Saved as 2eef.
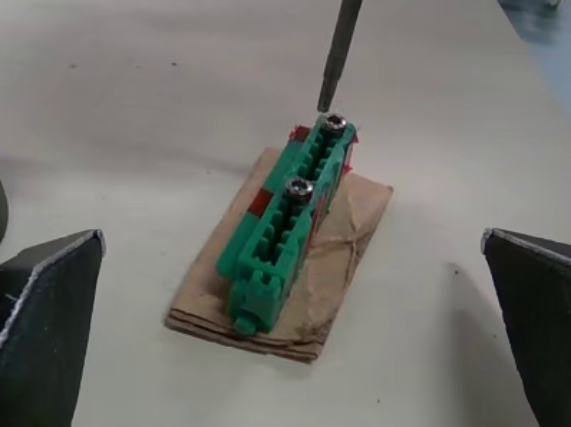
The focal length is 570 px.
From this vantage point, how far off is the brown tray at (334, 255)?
The brown tray at (334, 255) is at a depth of 108 mm.

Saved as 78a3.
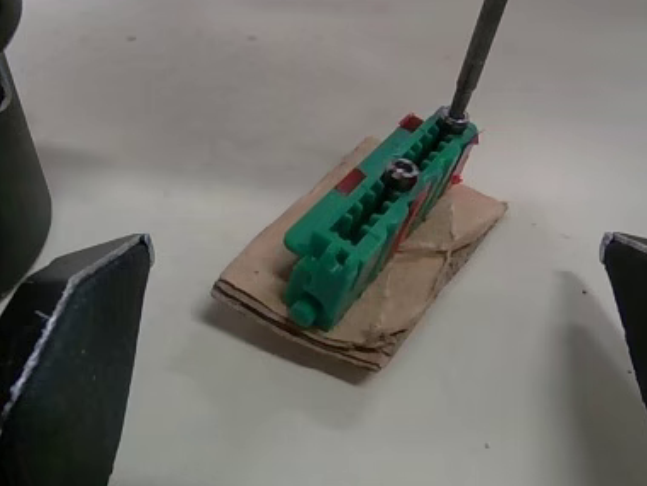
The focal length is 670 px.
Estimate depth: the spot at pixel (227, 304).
The spot at pixel (227, 304) lies at roughly 103 mm from the camera.

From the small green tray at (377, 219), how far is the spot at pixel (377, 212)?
As the crow flies, the small green tray at (377, 219) to the spot at pixel (377, 212) is 5 mm.

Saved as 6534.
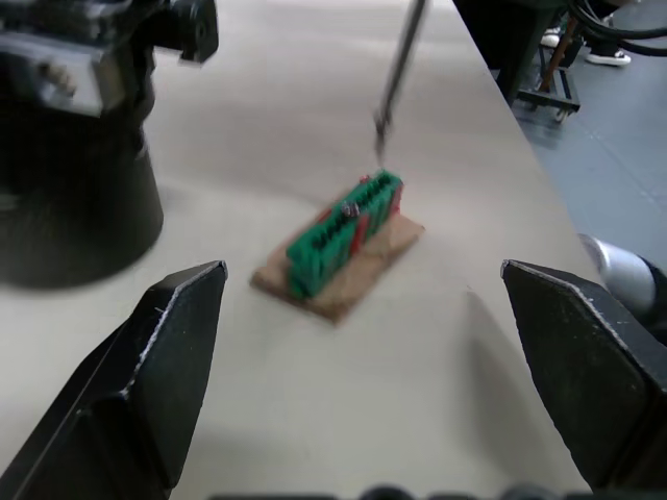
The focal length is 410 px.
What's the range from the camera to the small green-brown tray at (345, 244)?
The camera sees the small green-brown tray at (345, 244) at a depth of 107 mm.

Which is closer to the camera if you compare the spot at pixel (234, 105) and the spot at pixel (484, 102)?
For the spot at pixel (234, 105) versus the spot at pixel (484, 102), closer to the camera is the spot at pixel (234, 105).

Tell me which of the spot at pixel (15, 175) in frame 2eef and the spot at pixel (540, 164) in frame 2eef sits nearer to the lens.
Of the spot at pixel (540, 164) in frame 2eef and the spot at pixel (15, 175) in frame 2eef, the one nearer the lens is the spot at pixel (15, 175) in frame 2eef.

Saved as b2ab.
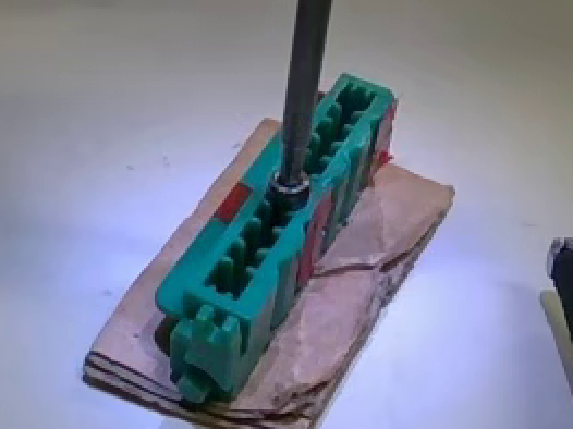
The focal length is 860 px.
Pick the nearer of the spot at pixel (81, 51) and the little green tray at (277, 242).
Looking at the spot at pixel (81, 51) and the little green tray at (277, 242), the camera sits closer to the little green tray at (277, 242).

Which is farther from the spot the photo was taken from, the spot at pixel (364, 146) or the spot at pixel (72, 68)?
Comparing the spot at pixel (364, 146) with the spot at pixel (72, 68), the object at greater depth is the spot at pixel (72, 68).

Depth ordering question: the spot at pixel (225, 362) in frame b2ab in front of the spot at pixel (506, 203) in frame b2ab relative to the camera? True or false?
true

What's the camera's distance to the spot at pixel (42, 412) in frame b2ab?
The spot at pixel (42, 412) in frame b2ab is at a depth of 95 mm.

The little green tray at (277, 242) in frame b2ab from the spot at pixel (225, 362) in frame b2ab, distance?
The actual distance between the little green tray at (277, 242) in frame b2ab and the spot at pixel (225, 362) in frame b2ab is close to 15 mm.

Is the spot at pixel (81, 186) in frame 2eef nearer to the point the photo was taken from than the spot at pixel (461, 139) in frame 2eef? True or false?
true

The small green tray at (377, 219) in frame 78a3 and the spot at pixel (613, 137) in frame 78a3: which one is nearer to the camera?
In the comparison between the small green tray at (377, 219) in frame 78a3 and the spot at pixel (613, 137) in frame 78a3, the closer to the camera is the small green tray at (377, 219) in frame 78a3.

